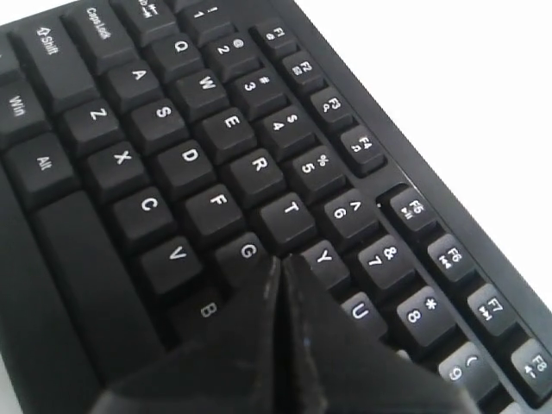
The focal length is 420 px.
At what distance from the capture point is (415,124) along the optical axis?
0.618 ft

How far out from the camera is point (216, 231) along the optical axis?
5.16 inches

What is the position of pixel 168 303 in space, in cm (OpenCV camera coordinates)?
(-3.1, 3.2, 12.2)

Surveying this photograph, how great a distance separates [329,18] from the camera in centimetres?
20.7

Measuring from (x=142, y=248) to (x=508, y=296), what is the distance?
0.376ft

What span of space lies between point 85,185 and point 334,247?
8.1 cm

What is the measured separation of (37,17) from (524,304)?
0.650 feet

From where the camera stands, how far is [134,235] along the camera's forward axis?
0.128 m

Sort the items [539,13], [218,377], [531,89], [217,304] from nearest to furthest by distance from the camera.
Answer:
[218,377], [217,304], [531,89], [539,13]

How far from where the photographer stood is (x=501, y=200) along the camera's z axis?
7.01 inches

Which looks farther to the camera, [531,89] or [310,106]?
[531,89]

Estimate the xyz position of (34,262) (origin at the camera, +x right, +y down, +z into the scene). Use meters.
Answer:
(-0.070, 0.021, 0.125)

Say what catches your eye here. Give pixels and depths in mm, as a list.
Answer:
- keys [189,163]: 139 mm

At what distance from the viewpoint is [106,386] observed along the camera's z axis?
4.43 inches

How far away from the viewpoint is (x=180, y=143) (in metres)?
0.142

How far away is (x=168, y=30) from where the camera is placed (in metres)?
0.163

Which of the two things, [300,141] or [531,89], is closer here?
[300,141]

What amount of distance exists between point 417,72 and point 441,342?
0.416 feet
